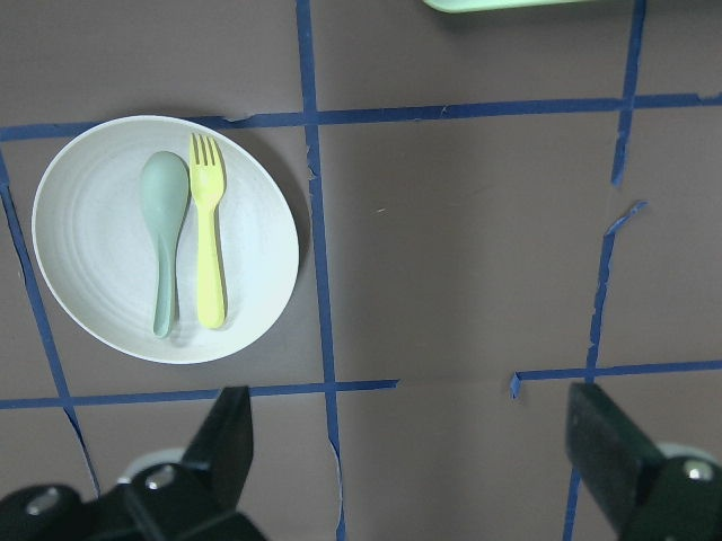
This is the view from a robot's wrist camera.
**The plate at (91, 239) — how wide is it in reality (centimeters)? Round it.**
20 cm

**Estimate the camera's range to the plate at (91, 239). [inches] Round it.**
17 in

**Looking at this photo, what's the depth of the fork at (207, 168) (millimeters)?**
391 mm

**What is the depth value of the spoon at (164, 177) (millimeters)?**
399 mm

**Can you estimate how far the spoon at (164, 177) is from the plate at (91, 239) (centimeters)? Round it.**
8 cm

